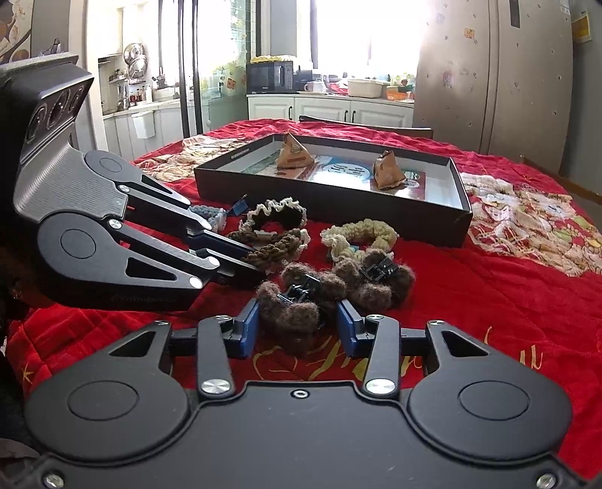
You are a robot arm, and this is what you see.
* **the spot at (274, 166) vs the spot at (179, 59) closest:** The spot at (274, 166)
* **viewer distance to the fridge at pixel (493, 74):** 3.2 ft
* **camera range to the spot at (119, 302):** 0.3 ft
